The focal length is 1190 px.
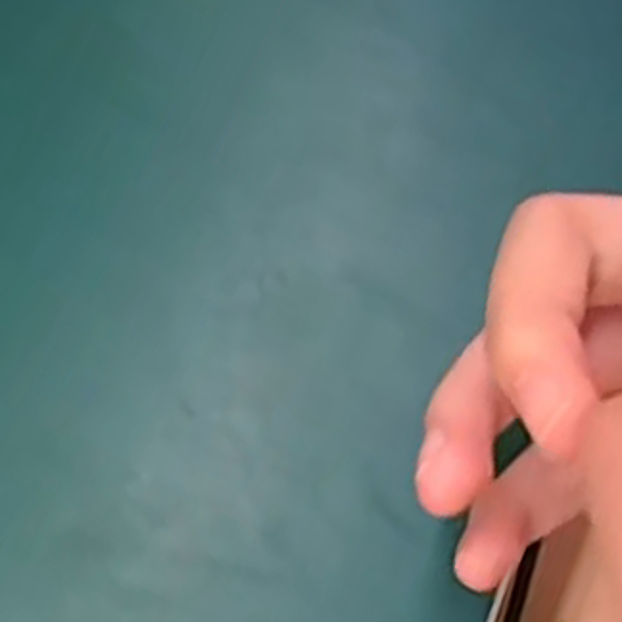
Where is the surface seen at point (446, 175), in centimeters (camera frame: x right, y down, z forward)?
(3.1, -3.2, 27.6)

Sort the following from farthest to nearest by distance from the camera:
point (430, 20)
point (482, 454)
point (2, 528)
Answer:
point (430, 20) > point (2, 528) > point (482, 454)

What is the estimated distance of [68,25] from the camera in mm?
288

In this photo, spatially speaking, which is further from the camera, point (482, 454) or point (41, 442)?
point (41, 442)

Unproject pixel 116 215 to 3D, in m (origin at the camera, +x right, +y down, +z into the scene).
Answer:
(-0.045, -0.022, 0.272)

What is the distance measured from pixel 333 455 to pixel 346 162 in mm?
70

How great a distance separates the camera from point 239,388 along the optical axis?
258 millimetres

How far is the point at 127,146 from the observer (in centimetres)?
27.7

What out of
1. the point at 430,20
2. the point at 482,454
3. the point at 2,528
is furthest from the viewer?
the point at 430,20

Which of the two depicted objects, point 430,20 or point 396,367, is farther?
point 430,20

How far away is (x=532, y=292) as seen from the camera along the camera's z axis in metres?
0.181

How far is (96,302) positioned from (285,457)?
0.055 m

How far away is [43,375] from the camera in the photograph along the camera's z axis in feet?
0.853

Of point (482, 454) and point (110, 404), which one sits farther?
point (110, 404)

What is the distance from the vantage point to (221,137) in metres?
0.277

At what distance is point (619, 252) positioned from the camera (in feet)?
0.643

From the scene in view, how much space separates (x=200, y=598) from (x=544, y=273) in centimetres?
10.6

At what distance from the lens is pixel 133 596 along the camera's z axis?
246mm

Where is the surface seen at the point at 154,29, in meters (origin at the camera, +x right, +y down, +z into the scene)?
(-0.039, -0.069, 0.288)

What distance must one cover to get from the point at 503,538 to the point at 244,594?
0.065 m

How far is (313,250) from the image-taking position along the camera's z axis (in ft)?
0.880
